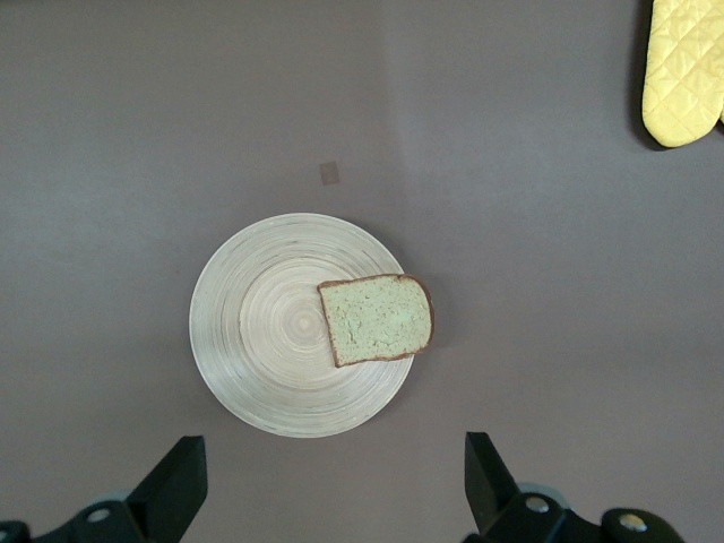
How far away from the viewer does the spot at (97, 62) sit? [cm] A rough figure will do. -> 58 cm
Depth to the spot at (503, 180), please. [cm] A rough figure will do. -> 59 cm
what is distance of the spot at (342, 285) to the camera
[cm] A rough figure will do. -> 57 cm
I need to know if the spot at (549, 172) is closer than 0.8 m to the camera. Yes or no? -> Yes
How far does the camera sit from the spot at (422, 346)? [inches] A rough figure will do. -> 22 in
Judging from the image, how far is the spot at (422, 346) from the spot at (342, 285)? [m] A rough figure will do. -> 0.13 m
